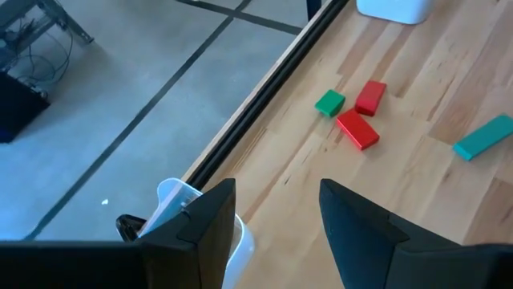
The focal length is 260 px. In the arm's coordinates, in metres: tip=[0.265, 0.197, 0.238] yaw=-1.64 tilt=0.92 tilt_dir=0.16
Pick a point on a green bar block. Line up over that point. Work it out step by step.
Green bar block: at (492, 132)
Spot straight below the gripper: (326, 263)
Error right in the image: about 0.221 m
Error up in the image: about 0.139 m
Image right, in the arm's axes = (cos(yaw), sin(yaw)) = (cos(-1.64), sin(-1.64)) = (-0.069, -0.998)
Image up, in the arm's axes = (-sin(yaw), cos(yaw)) = (0.998, -0.069)
Move = error right * image right + error up * image up = 0.221 * (-0.069, -0.998) + 0.139 * (0.998, -0.069) = (0.123, -0.230) m
Goal = tip + move = (0.265, 0.197) + (0.123, -0.230) = (0.388, -0.033) m
Length of the move = sqrt(0.123^2 + (-0.230)^2) = 0.261 m
Lined up already (within 0.02 m)? 0.261 >= 0.02, so no
